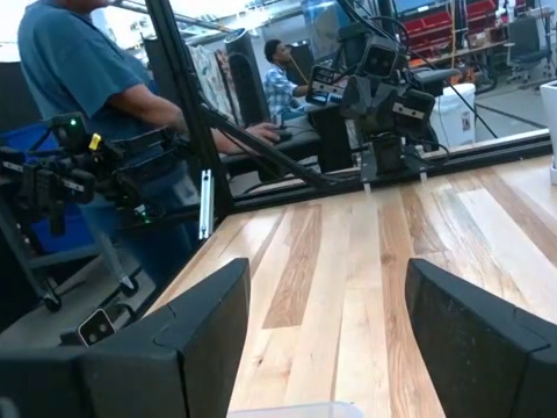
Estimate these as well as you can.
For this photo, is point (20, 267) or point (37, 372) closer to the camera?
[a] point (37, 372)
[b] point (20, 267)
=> [a] point (37, 372)
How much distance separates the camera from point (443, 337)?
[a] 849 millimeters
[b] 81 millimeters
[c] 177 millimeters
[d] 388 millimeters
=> [b] 81 millimeters
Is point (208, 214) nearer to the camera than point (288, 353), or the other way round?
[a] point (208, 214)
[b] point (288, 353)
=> [b] point (288, 353)
